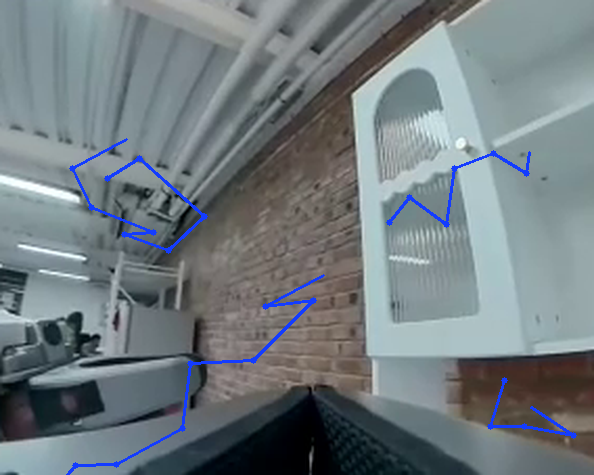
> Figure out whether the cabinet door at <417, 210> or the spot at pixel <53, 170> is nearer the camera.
The cabinet door at <417, 210>
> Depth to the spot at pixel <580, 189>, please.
About 1.6 feet
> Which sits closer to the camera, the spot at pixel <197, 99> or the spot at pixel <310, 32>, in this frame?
The spot at pixel <310, 32>
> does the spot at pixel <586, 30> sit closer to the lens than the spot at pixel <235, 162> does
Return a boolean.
True
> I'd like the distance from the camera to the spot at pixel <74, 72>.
About 5.9 feet
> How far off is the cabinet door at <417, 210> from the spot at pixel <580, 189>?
About 1.1 feet
